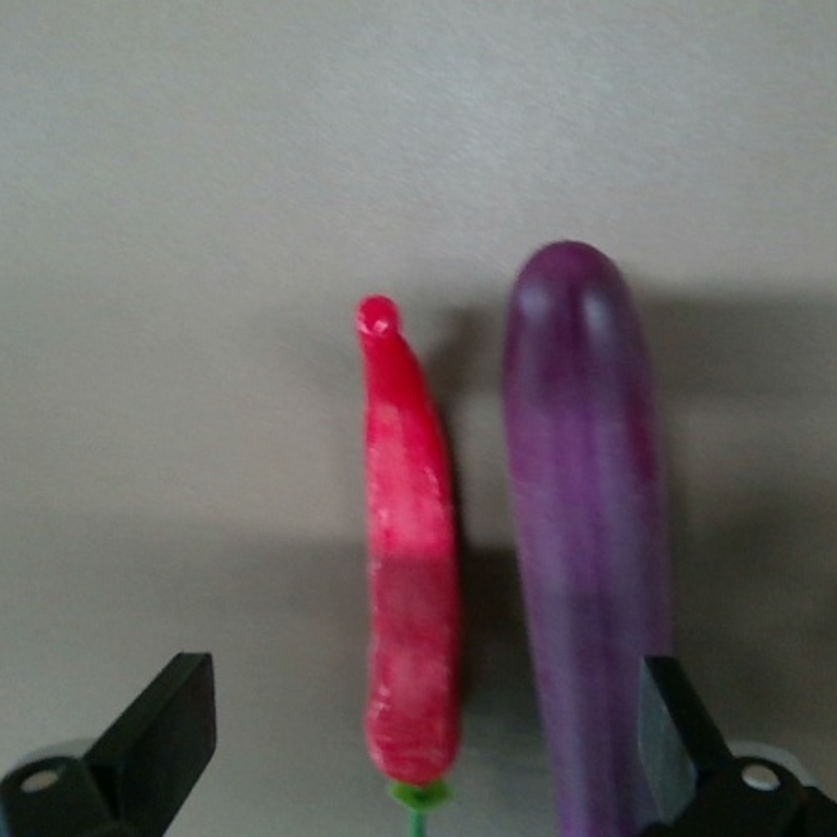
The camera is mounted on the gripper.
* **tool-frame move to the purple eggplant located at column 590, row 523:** 1.6 inches to the right, then 1.1 inches up, then 0.9 inches forward
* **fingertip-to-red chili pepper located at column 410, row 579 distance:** 2.2 inches
